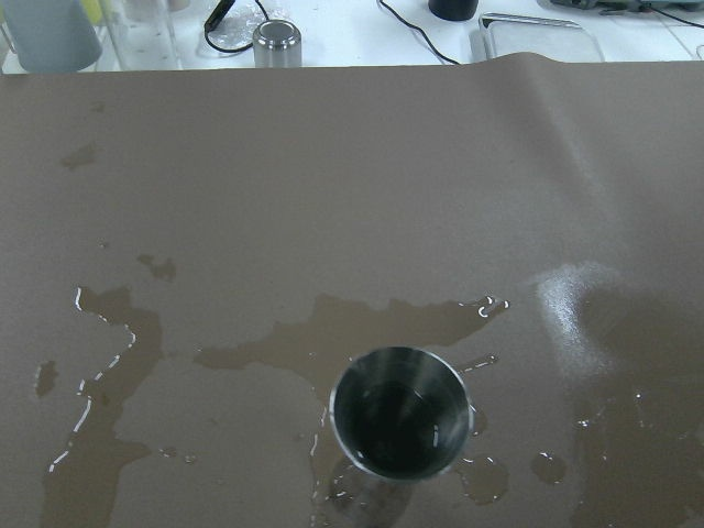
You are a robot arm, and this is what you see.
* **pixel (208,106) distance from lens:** 42.8cm
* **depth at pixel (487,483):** 26.9cm
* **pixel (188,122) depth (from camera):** 41.5cm
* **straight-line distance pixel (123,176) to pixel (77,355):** 14.4cm
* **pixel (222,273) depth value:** 33.3cm
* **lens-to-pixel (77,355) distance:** 29.4cm
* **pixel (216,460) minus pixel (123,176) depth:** -11.0cm
